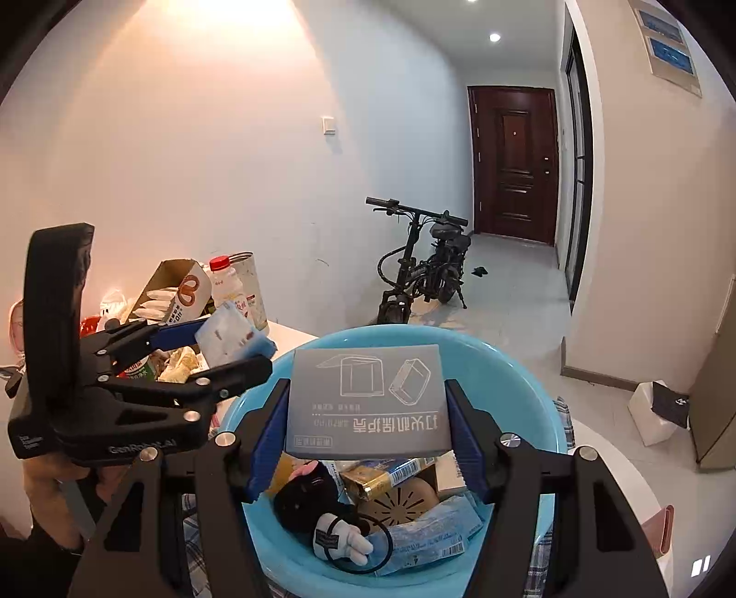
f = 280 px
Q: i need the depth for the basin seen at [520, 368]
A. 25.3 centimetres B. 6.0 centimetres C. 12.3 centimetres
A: A.
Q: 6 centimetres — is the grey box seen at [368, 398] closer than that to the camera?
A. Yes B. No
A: B.
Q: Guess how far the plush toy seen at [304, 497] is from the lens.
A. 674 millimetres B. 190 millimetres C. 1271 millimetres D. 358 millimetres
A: B.
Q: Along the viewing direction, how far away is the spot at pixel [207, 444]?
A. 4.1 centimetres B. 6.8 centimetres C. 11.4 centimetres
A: B.
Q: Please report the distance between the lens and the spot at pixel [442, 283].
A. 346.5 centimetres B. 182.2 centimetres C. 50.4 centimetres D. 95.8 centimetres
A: B.
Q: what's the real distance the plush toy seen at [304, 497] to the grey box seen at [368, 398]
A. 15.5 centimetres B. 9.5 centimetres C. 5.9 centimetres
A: A.
